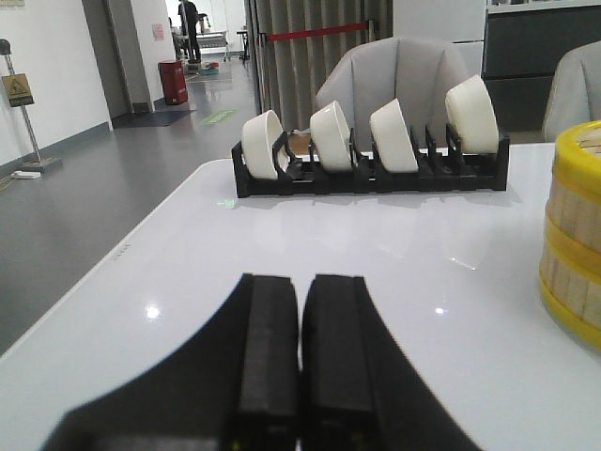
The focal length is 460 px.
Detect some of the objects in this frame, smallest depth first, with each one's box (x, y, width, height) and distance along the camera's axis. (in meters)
yellow bamboo steamer: [540, 121, 61, 227], 0.370 m
white cup: [445, 75, 54, 79], 0.646 m
white cup: [370, 99, 48, 74], 0.668 m
white cup: [310, 101, 42, 72], 0.693 m
black cup rack: [232, 124, 278, 74], 0.694 m
white cup: [241, 110, 47, 70], 0.703 m
light gray chair: [543, 41, 58, 101], 0.941 m
light gray chair: [316, 37, 153, 114], 1.451 m

